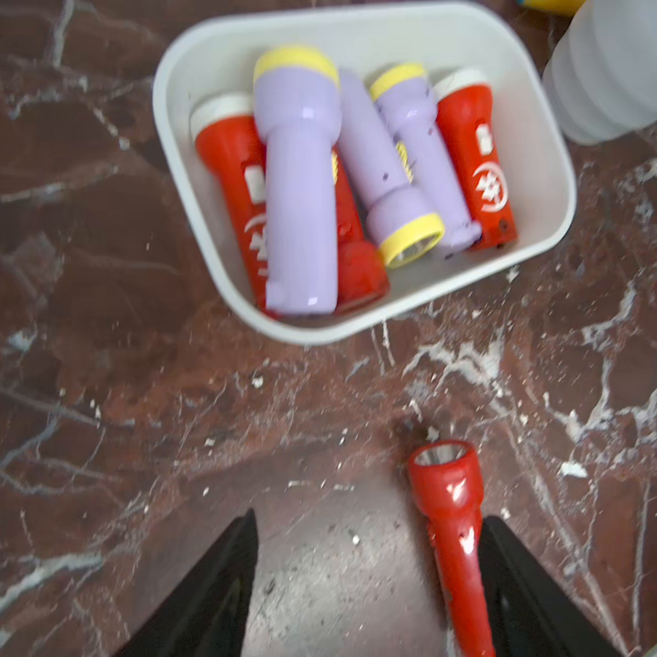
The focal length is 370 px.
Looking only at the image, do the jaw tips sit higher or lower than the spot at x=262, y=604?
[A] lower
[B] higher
B
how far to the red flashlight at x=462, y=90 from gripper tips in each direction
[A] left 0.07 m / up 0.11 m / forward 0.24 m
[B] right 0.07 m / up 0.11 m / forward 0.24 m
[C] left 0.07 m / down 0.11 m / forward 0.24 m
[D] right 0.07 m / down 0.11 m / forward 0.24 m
B
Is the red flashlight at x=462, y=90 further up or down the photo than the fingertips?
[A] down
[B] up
B
